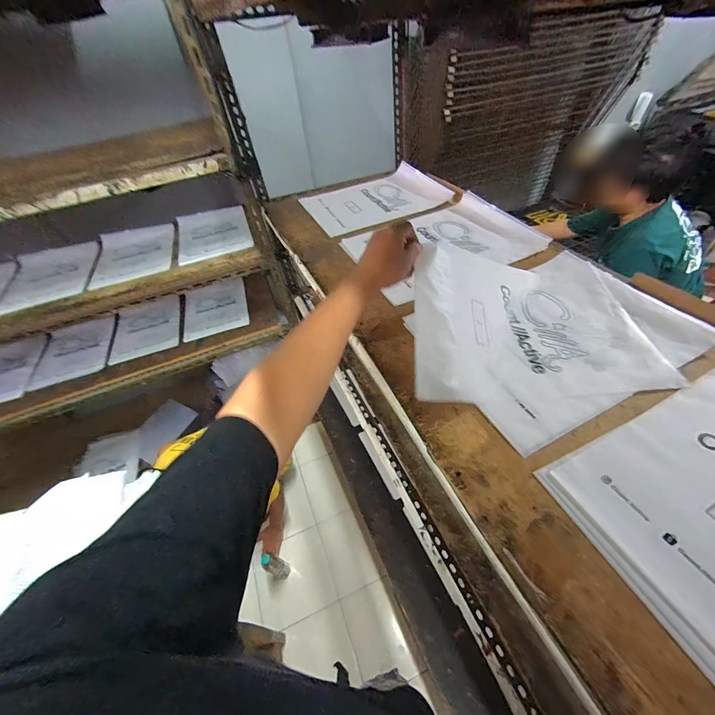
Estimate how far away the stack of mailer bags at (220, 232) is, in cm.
131.1
